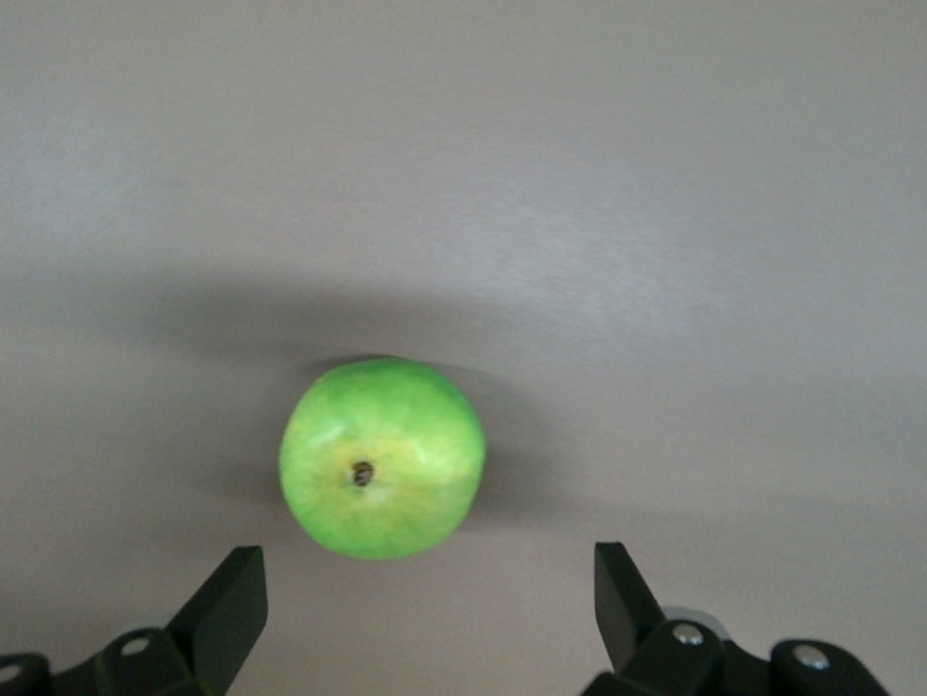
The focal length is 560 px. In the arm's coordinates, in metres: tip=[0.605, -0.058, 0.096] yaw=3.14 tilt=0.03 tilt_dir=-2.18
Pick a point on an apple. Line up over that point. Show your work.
Apple: pixel (384, 442)
Going straight down, the gripper lands at: (434, 509)
Error right in the picture ≈ -0.016 m
Error up in the picture ≈ 0.025 m
Picture right, in the arm's axes = (cos(yaw), sin(yaw)) = (cos(3.14), sin(3.14)) = (-1.000, 0.002)
Picture up, in the arm's axes = (-sin(yaw), cos(yaw)) = (-0.002, -1.000)
Move = error right · picture right + error up · picture up = -0.016 · (-1.000, 0.002) + 0.025 · (-0.002, -1.000) = (0.016, -0.025) m
New position = tip + move = (0.605, -0.058) + (0.016, -0.025) = (0.621, -0.083) m
Distance to move = √(0.016² + (-0.025)²) = 0.030 m
Lined up before the move (within 0.02 m)? 0.030 ≥ 0.02, so no
